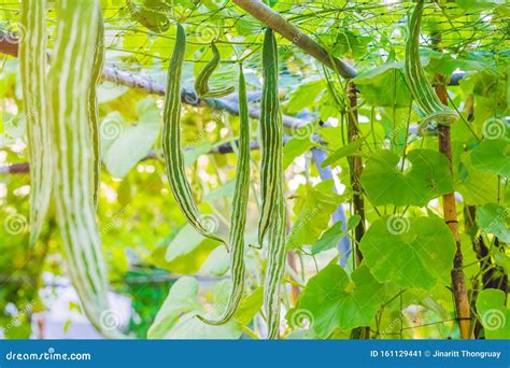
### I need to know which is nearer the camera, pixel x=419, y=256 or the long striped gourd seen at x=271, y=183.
Going with the long striped gourd seen at x=271, y=183.

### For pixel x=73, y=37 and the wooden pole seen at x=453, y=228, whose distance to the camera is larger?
The wooden pole seen at x=453, y=228 is more distant.

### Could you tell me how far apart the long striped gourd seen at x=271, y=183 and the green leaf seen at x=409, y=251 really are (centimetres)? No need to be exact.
~67 cm

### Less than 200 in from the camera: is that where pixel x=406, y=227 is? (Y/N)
Y

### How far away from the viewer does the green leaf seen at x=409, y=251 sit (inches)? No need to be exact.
Roughly 91 in from the viewpoint.

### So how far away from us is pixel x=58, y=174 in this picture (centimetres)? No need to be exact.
I'd estimate 137 cm.

